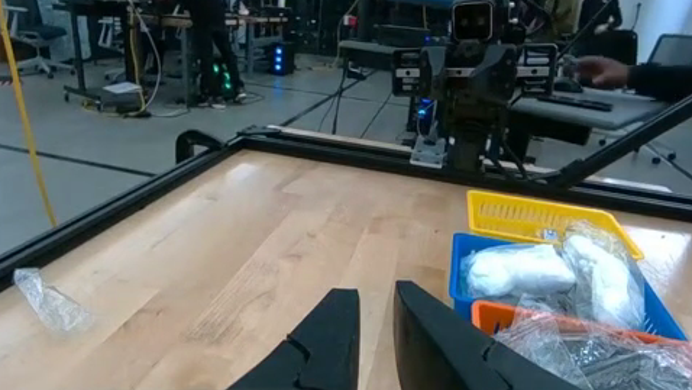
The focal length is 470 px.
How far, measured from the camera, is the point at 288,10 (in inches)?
178.33

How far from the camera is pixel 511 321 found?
0.319 m

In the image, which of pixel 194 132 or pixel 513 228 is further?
pixel 194 132

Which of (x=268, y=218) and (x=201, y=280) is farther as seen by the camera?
(x=268, y=218)

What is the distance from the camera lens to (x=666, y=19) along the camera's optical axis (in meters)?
4.065

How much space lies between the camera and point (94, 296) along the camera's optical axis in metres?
0.386

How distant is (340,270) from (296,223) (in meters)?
0.118

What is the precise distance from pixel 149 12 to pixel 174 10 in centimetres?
20.6

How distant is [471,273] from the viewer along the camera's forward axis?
36.4cm

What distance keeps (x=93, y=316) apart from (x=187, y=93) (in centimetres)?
420.0

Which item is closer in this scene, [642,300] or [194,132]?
[642,300]

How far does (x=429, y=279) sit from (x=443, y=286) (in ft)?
0.061

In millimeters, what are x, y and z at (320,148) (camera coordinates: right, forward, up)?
(-46, 830, 81)

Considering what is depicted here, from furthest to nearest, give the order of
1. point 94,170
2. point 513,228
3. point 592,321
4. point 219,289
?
point 94,170 > point 513,228 > point 219,289 > point 592,321

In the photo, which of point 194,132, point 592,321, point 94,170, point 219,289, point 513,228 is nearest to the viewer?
point 592,321

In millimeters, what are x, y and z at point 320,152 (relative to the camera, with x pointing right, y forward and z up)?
(-45, 822, 73)

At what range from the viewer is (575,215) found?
0.540m

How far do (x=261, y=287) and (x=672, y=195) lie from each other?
0.638 m

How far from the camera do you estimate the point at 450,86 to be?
560 mm

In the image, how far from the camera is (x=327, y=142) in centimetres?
87.7

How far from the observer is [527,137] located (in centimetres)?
109.2

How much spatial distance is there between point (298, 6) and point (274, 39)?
0.397m

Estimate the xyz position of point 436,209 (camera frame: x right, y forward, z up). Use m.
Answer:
(0.125, 0.656, -0.021)
